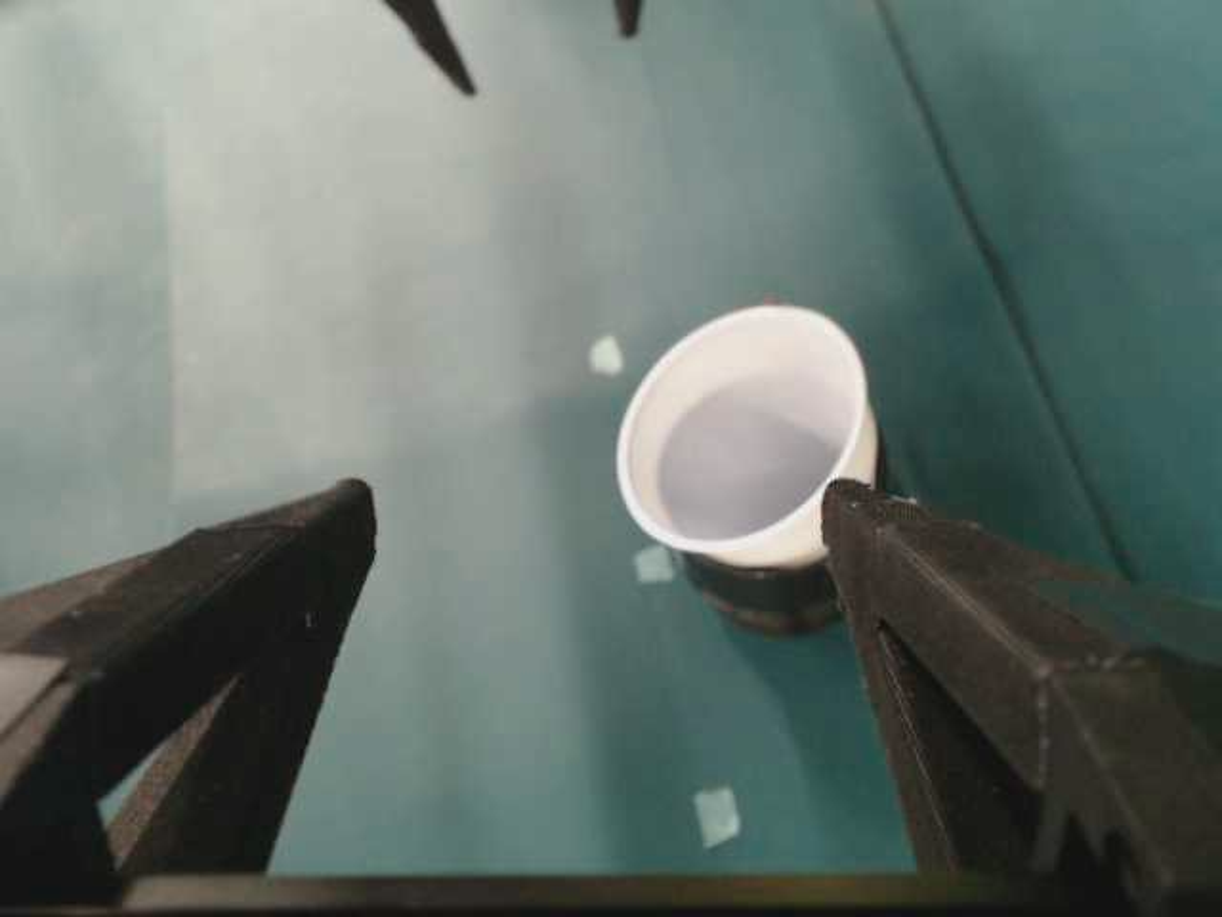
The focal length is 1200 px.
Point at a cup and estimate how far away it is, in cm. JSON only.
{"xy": [749, 415], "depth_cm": 39.6}
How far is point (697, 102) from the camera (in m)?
0.526
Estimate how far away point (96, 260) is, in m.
0.559
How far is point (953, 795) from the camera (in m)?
0.099
